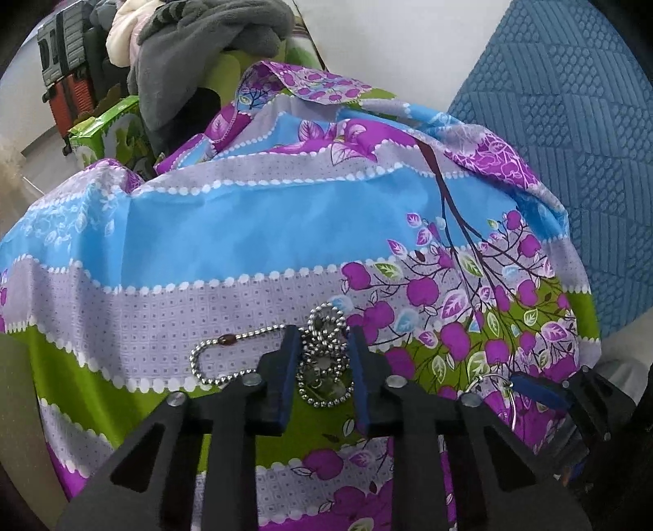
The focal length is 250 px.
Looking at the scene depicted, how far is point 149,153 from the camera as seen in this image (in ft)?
1.57

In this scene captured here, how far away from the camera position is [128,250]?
0.383 ft

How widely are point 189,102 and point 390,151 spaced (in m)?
0.38

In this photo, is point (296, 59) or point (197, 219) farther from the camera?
point (296, 59)

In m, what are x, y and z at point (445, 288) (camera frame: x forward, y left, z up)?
(0.154, -0.082, -0.013)

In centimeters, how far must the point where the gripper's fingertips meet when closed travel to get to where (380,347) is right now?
3.3

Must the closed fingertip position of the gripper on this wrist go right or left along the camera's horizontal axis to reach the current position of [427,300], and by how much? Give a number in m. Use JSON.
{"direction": "right", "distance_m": 0.068}

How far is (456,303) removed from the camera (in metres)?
0.15

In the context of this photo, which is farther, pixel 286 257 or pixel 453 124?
pixel 453 124

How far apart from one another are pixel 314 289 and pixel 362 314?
30 mm

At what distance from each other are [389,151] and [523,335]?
0.20 m

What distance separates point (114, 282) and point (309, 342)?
0.12 metres

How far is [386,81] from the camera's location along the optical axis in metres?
0.37

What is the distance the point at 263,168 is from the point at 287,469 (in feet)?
0.64

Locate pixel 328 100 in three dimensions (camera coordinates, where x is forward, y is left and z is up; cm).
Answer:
(29.8, -0.7, 23.9)

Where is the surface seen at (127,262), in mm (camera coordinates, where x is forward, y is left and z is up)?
(115, 115, 4)

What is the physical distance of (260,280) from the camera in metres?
0.14

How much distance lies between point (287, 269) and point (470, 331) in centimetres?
12.4

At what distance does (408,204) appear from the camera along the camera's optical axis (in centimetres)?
18.1

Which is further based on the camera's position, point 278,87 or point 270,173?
point 278,87

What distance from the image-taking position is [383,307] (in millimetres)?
144

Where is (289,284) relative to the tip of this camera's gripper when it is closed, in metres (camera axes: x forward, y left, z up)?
(0.008, 0.018, 0.027)

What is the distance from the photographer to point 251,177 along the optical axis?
170 mm

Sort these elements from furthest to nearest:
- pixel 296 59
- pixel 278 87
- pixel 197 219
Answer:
pixel 296 59
pixel 278 87
pixel 197 219

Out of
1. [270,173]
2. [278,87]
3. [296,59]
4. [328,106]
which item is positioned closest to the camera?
[270,173]

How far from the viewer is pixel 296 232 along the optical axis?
0.511ft

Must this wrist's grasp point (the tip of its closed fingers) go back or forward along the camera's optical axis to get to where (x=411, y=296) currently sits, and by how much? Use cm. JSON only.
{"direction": "forward", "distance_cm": 2.2}
